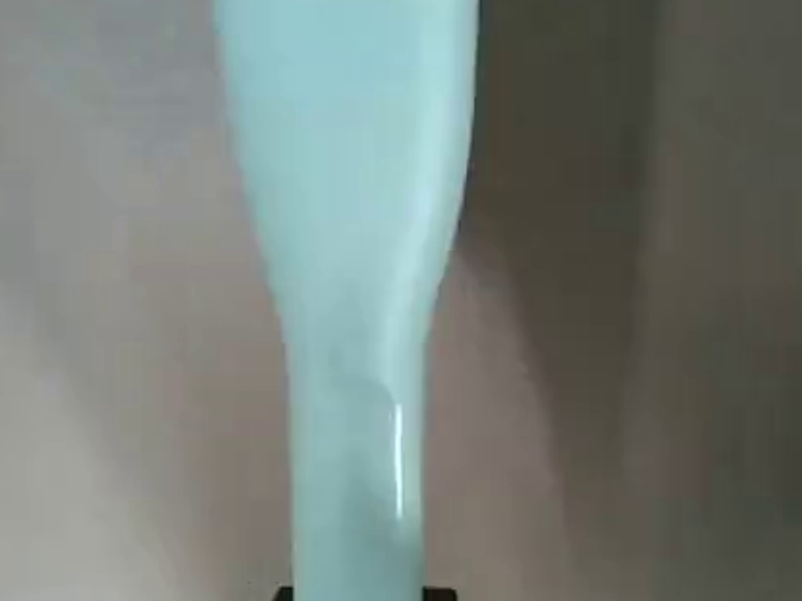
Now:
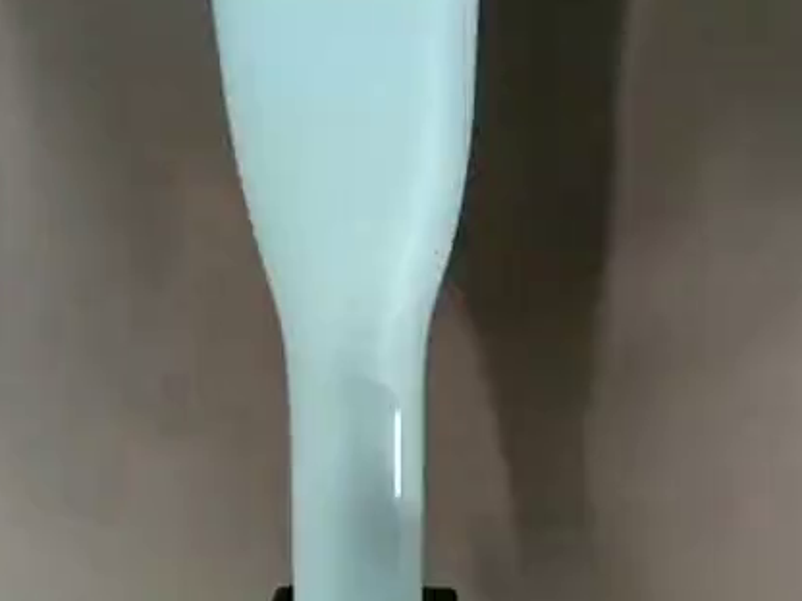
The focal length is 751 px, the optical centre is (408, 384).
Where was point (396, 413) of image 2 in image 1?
moved
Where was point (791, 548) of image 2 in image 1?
out of view
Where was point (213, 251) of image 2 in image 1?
out of view
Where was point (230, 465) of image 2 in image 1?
[693, 258]
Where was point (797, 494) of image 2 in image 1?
out of view
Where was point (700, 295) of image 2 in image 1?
out of view
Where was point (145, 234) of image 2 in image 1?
out of view
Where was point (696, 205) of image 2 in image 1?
out of view
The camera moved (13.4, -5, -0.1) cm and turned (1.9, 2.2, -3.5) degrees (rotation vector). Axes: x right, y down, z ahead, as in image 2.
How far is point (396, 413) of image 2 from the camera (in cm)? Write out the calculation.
In image 1: it moved, so can't triangulate
Depth ≈ 12.3 cm
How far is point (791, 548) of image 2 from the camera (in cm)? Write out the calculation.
In image 1: out of view, so can't triangulate
Depth ≈ 24.1 cm
